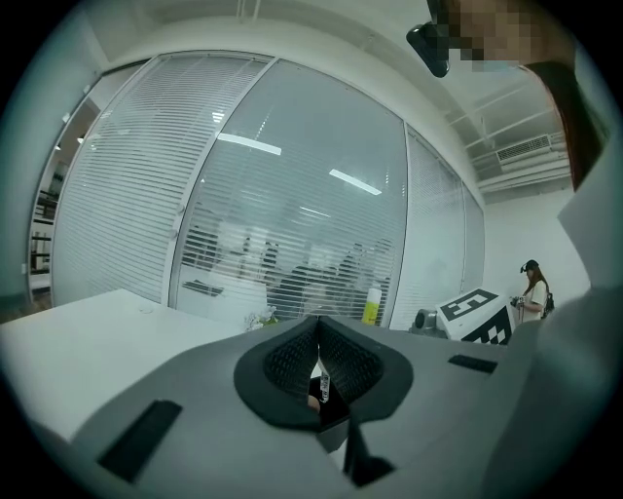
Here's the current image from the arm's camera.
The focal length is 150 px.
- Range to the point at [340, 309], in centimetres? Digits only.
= 63.6
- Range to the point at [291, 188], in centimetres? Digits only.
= 58.2
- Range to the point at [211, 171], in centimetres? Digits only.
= 47.6
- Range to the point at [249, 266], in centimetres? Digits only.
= 52.2
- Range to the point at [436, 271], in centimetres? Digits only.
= 90.8
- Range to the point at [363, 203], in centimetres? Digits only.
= 69.4
